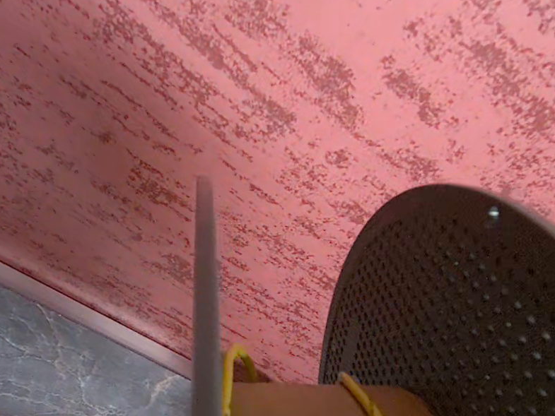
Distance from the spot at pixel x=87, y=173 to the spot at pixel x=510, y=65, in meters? 0.29 m.
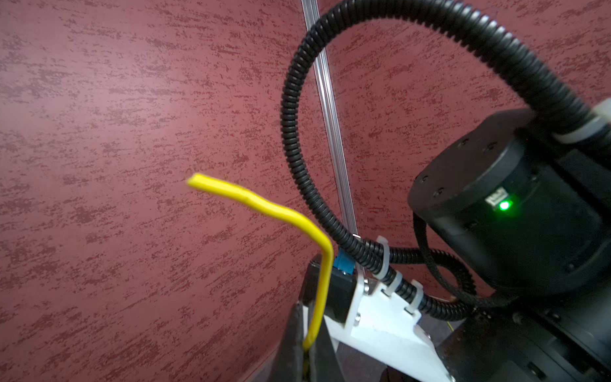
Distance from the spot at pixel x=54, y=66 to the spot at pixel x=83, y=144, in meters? 0.10 m.
